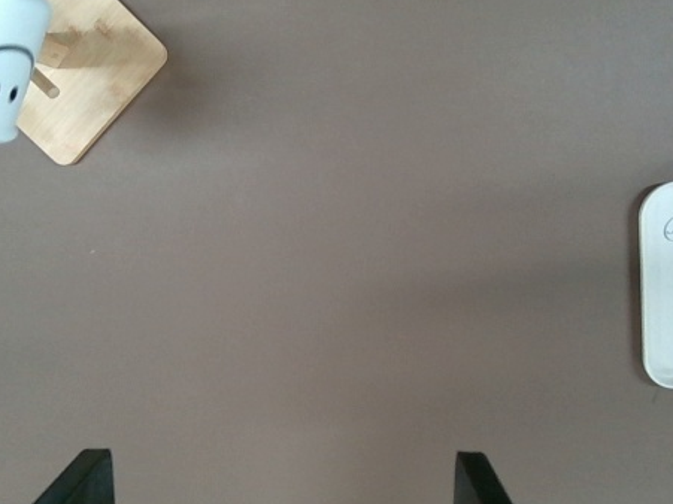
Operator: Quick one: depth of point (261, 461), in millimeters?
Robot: Around 639 mm.
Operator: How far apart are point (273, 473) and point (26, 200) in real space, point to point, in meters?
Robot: Around 0.397 m.
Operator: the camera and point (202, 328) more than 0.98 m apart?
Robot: No.
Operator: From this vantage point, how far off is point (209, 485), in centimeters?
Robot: Around 64.4 cm.
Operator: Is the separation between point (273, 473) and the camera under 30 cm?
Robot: No.
